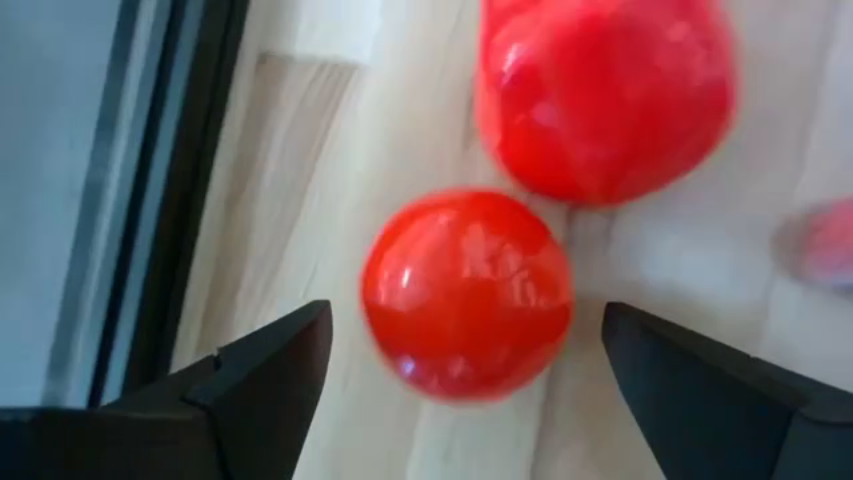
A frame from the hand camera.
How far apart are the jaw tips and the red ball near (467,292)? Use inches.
0.6
